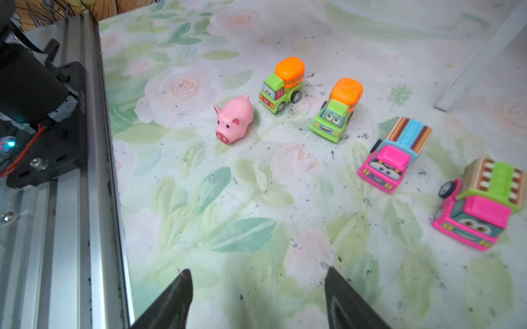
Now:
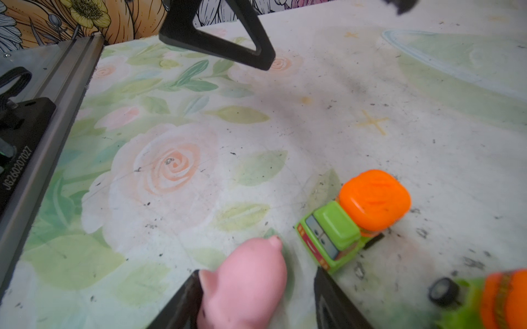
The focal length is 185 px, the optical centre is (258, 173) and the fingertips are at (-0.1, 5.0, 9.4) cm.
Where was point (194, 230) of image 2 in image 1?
[206, 111]
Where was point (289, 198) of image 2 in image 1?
[255, 91]
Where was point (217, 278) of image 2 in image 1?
[224, 109]
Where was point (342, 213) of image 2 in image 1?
[276, 76]
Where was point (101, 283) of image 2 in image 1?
[164, 138]
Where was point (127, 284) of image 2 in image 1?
[178, 136]
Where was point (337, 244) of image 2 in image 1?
[274, 89]
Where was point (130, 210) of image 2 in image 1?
[166, 110]
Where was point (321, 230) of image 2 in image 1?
[268, 87]
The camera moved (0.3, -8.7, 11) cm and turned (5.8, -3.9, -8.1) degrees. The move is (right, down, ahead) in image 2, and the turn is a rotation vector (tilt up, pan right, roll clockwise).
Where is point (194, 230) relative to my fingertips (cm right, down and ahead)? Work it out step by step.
Match in image 1: (206, 111)
Lens distortion: small, but non-square pixels can throw off triangulation
Depth ≈ 11.9 cm
Right of the camera ≈ -4.2 cm
Down from the camera ≈ 3.4 cm
From the fingertips = (right, down, depth) - fingertips = (-4.2, 3.4, 11.9) - (-0.1, 5.0, 9.4) = (-4.1, -1.6, 2.5) cm
If I closed now, would that point be between the fingertips? no
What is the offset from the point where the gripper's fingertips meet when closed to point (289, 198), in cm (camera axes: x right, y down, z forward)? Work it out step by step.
Match in image 1: (255, 91)
Lens distortion: small, but non-square pixels can throw off triangulation
Depth ≈ 12.7 cm
Right of the camera = (x - centre x) · depth / focal length = (289 - 258) · 12.7 / 185 = 2.1 cm
Down from the camera = (y - centre y) · depth / focal length = (198 - 173) · 12.7 / 185 = 1.7 cm
From the fingertips = (right, down, depth) - fingertips = (2.1, 1.7, 12.7) - (-0.1, 5.0, 9.4) = (2.2, -3.3, 3.3) cm
If I closed now, would that point be between the fingertips? no
